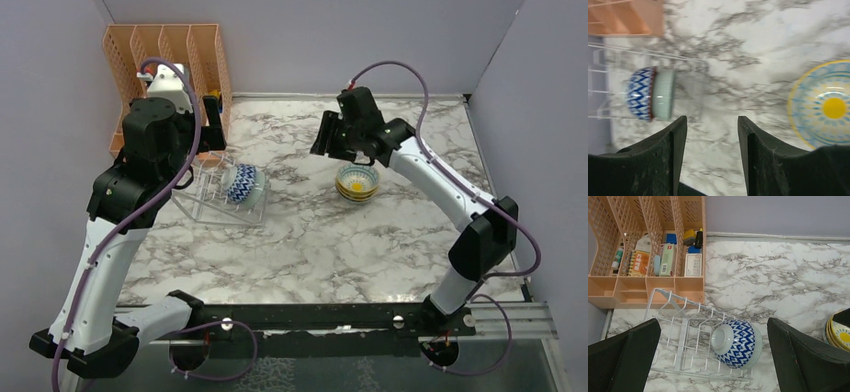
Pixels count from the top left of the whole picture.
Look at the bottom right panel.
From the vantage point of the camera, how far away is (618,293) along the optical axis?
52.4cm

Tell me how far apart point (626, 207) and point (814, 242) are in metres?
0.68

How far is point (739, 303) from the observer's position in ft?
1.96

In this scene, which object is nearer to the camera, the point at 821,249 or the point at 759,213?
the point at 759,213

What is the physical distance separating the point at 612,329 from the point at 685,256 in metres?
0.33

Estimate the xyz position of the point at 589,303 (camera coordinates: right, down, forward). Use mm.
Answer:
(-366, 27, 521)

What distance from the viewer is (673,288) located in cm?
57.7

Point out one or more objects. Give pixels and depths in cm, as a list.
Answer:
- rack [683,339]: 53.8 cm

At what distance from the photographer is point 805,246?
70.6 centimetres

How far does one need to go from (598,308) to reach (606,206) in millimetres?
327

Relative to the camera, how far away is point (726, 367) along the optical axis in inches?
19.98

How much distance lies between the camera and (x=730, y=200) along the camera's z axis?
1.971ft

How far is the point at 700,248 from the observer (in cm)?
64.7

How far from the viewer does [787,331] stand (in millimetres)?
106

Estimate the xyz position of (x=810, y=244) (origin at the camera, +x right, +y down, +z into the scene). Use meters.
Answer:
(0.355, -0.192, 0.712)

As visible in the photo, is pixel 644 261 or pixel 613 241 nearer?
pixel 644 261

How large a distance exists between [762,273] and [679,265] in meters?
0.29

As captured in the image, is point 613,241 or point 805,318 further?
point 613,241
